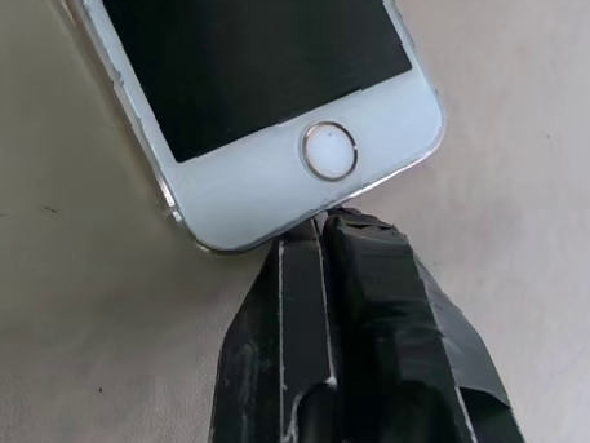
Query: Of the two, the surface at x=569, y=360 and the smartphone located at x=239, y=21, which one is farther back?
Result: The surface at x=569, y=360
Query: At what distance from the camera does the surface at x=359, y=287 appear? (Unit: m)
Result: 0.069 m
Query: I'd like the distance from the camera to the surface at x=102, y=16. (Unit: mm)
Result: 78 mm
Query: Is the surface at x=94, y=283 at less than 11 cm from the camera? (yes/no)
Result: Yes
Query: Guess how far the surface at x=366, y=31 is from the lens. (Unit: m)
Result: 0.104 m
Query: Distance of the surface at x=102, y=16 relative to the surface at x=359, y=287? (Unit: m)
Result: 0.058 m
